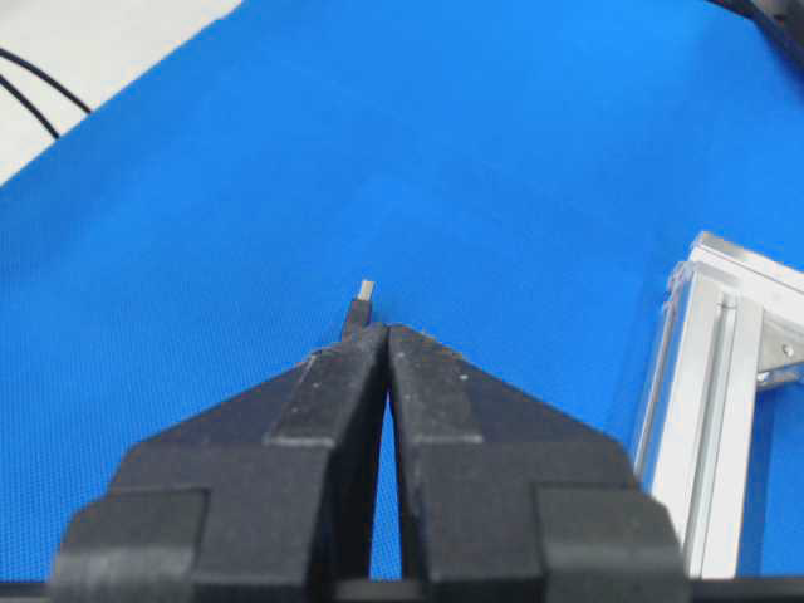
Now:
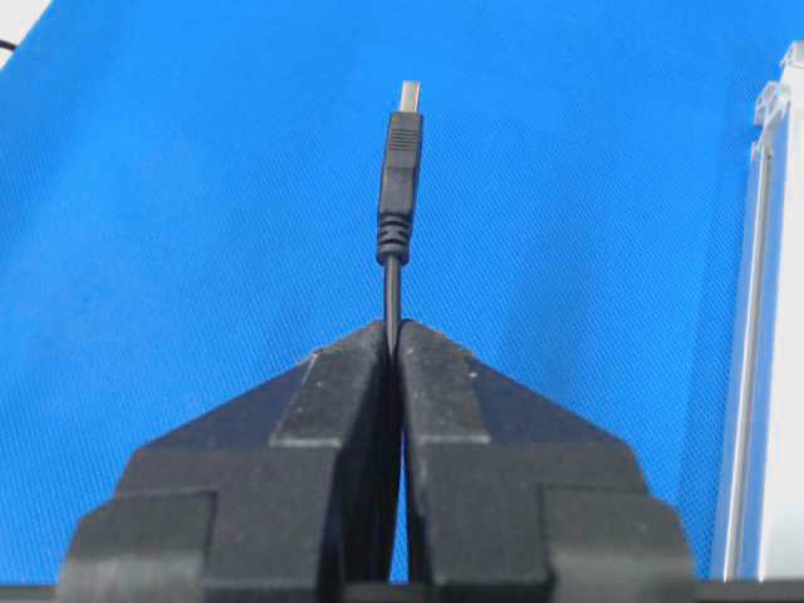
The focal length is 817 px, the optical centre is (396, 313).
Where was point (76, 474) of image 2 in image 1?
[85, 442]
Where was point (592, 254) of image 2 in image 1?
[539, 364]
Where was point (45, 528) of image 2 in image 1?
[50, 479]
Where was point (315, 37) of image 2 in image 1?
[347, 162]
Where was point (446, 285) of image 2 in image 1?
hidden
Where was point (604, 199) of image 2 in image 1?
[554, 326]
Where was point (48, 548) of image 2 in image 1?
[49, 495]
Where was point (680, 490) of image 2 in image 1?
hidden
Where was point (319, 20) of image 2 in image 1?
[352, 151]
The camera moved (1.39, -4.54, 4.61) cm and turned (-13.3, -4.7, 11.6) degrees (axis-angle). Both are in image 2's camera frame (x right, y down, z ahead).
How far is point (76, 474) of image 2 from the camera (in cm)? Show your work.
In image 1: (85, 442)
Lens distortion: small
With the camera's turn undone = (85, 442) rotated by (13.3, 4.7, -11.6) degrees = (176, 302)
Parallax in y = 302 − 474 = -172 px
Pixels from centre = 302 − 313 = -11 px
Depth = (focal length × move down − pixels from centre × move ahead) / parallax = (817 × (-4.54) − (-11) × 4.61) / (-172) = (-3709.18 − (-50.71)) / (-172) = -3658.47 / (-172) = 21.3 cm
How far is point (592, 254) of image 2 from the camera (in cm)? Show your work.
In image 1: (539, 364)
Lens distortion: small
With the camera's turn undone = (539, 364) rotated by (13.3, 4.7, -11.6) degrees = (600, 135)
Parallax in y = 135 − 254 = -119 px
Pixels from centre = 135 − 313 = -178 px
Depth = (focal length × move down − pixels from centre × move ahead) / parallax = (817 × (-4.54) − (-178) × 4.61) / (-119) = (-3709.18 − (-820.58)) / (-119) = -2888.6 / (-119) = 24.3 cm
